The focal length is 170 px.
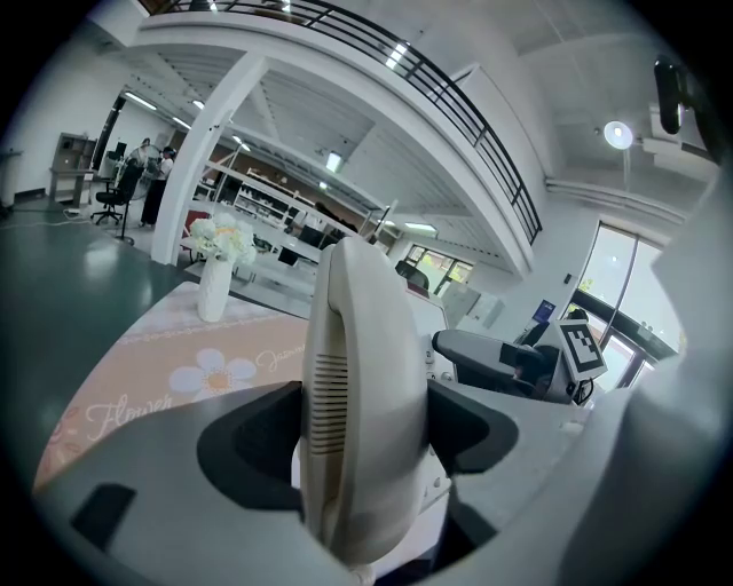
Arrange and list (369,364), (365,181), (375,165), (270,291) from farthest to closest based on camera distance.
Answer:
1. (365,181)
2. (375,165)
3. (270,291)
4. (369,364)

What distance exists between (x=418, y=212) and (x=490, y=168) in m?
1.910

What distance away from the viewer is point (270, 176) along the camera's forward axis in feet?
14.698

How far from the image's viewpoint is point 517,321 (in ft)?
8.984

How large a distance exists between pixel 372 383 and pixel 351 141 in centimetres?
367.3

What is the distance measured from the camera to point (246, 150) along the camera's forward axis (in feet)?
12.467

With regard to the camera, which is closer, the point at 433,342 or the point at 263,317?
the point at 433,342

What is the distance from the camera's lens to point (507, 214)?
211.2 centimetres

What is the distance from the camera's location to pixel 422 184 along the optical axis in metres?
2.818

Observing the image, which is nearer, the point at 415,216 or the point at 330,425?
the point at 330,425

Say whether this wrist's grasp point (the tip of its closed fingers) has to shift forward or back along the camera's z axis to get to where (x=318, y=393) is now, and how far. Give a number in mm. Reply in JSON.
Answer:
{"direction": "back", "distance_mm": 28}

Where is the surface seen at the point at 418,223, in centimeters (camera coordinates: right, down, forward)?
(133.5, -180.2, 406.8)

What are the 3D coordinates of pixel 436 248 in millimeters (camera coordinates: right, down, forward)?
(2282, -1481, 5198)

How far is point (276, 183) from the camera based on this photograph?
461.2 cm

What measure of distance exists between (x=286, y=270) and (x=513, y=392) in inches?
94.62

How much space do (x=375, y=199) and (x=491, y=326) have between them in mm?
3330

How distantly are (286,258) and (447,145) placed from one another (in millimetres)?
2648

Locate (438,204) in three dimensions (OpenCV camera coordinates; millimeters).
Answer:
(1492, -1875, 3166)

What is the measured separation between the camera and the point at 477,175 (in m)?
1.786

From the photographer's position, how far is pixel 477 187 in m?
1.863

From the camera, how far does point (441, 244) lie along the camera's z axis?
5.145 meters

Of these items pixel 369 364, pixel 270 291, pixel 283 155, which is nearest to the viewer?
pixel 369 364

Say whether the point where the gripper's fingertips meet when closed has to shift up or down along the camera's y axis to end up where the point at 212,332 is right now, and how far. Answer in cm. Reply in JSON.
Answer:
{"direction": "down", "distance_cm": 4.0}

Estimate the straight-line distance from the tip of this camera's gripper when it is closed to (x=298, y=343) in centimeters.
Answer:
45.2

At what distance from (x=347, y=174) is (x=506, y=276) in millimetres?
4528

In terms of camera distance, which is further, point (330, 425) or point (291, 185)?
point (291, 185)

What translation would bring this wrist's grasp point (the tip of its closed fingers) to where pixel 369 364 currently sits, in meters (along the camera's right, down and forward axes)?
(-0.006, -0.025, -0.042)
